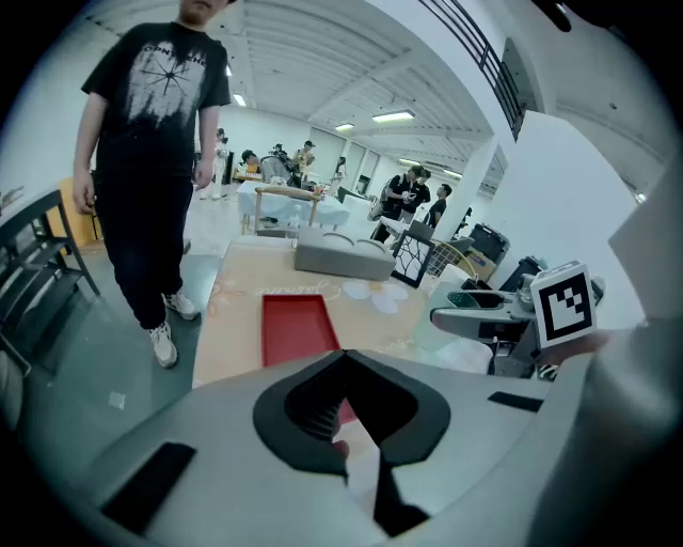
**Report the depth value at the surface at x=345, y=260. (in inches) Just the number.**
14.1

**Report the depth value at the surface at x=238, y=182. (in inches) Just the number.**
153.7

**Report the depth value at the surface at x=383, y=234. (in inches) Just the number.**
90.9

**Report the depth value at the surface at x=479, y=333. (in inches) Just the number.**
5.3

**Report the depth value at the surface at x=288, y=306. (in inches) Just the number.**
10.2

**Report the depth value at the surface at x=231, y=214. (in inches) Just the number.**
93.6

